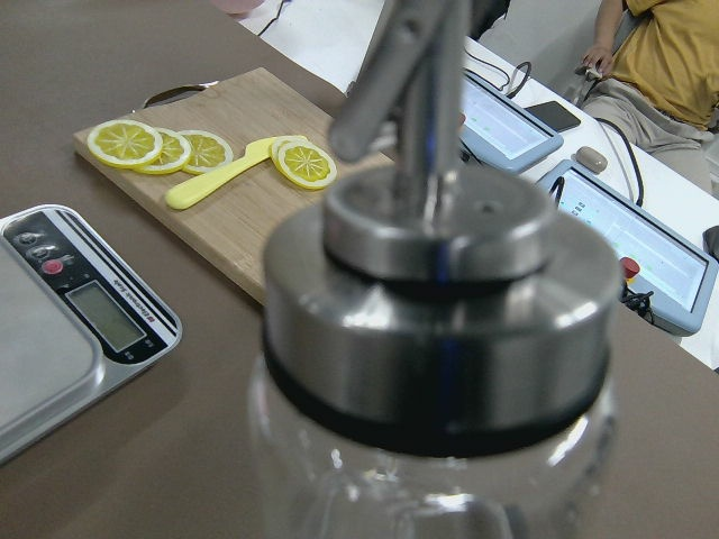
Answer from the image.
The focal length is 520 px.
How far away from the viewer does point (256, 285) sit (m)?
About 0.393 m

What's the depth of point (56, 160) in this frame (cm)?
About 42.6 cm

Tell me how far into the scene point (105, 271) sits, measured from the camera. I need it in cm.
About 35.0 cm

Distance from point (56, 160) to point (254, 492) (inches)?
About 12.3 in

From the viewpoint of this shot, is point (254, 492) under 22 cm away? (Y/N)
N

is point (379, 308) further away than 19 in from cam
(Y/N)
N

